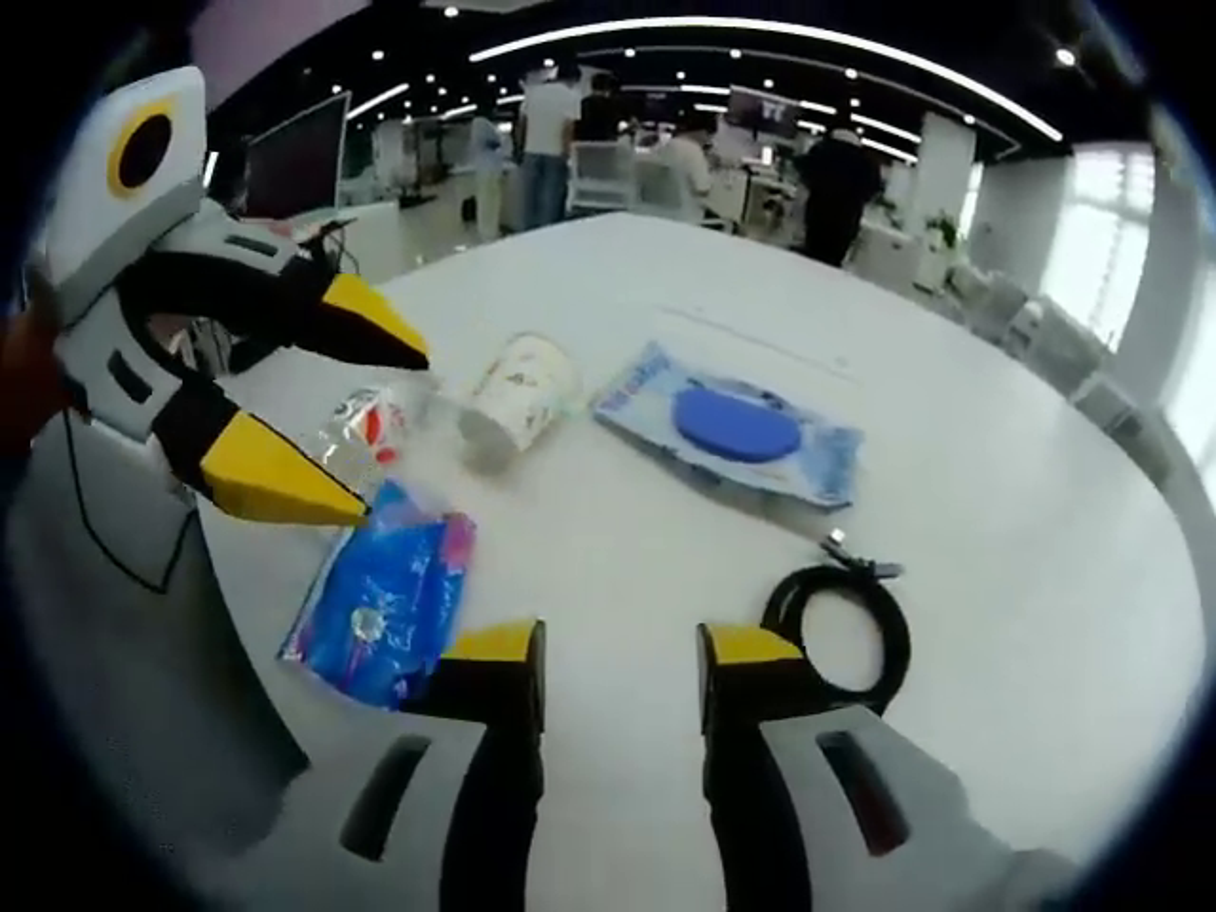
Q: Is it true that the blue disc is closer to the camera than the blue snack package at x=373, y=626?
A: no
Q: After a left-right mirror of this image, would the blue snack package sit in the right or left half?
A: right
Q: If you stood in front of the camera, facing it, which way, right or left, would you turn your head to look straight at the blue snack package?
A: right
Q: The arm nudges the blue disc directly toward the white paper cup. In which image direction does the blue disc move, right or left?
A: left
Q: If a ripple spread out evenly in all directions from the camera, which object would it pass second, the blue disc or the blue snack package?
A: the blue disc
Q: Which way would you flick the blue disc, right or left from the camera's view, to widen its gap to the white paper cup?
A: right
